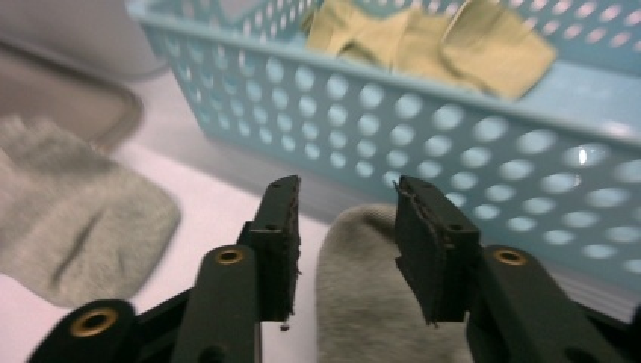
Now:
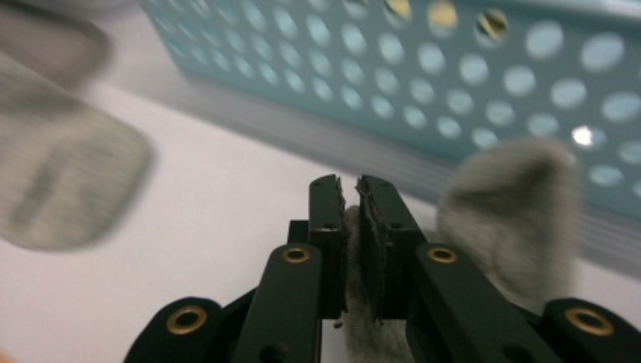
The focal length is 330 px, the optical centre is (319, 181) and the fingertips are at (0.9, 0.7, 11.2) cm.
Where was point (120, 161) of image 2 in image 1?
[150, 222]
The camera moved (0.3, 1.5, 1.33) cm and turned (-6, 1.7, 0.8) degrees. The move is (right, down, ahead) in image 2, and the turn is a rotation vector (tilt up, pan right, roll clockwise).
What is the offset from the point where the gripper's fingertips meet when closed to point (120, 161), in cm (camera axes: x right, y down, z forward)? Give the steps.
Same point in image 1: (150, 222)
Lens distortion: small
With the camera's turn undone = (150, 222) rotated by (6, -1.7, -0.8) degrees = (139, 190)
Shift in y = 190 - 161 = 29 px
Pixels from centre = 190 - 181 = 9 px
Depth = (focal length * move down - pixels from centre * move ahead) / shift = (330 * 1.5 - 9 * 1.33) / 29 = (495 - 11.97) / 29 = 483.03 / 29 = 16.7 cm
Right of the camera = (x - centre x) * depth / focal length = (120 - 319) * 16.7 / 330 = -10.1 cm
Down from the camera = (y - centre y) * depth / focal length = (161 - 181) * 16.7 / 330 = -1.0 cm
Offset = (right, down, depth) - fingertips = (-10.1, -1.0, 16.7) - (0.9, 0.7, 11.2) = (-11.0, -1.7, 5.5) cm
Between the fingers? no
